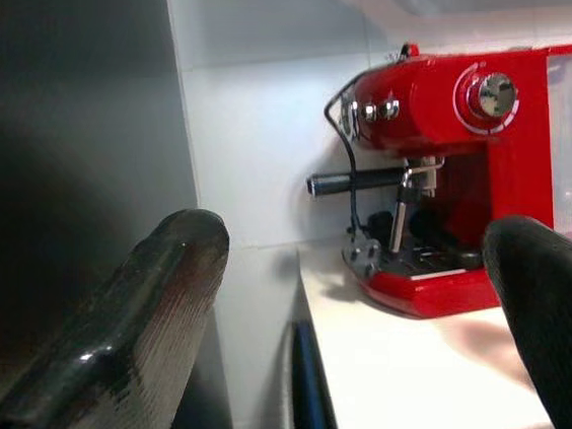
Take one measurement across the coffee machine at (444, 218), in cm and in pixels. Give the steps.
Physical size ≈ 26.8 cm
Edge pixels: (444, 315), (445, 55)
Size in the image = √((445 − 444)² + (315 − 55)²) = 260 px
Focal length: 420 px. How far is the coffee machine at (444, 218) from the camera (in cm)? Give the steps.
Depth = focal length × physical size ÷ size in the image = 420 × 26.8 ÷ 260 = 43.3 cm
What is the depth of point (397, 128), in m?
0.436
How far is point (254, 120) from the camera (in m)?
0.609
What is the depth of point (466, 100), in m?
0.415
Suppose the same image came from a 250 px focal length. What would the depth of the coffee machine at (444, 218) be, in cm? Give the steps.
Depth = focal length × physical size ÷ size in the image = 250 × 26.8 ÷ 260 = 25.8 cm
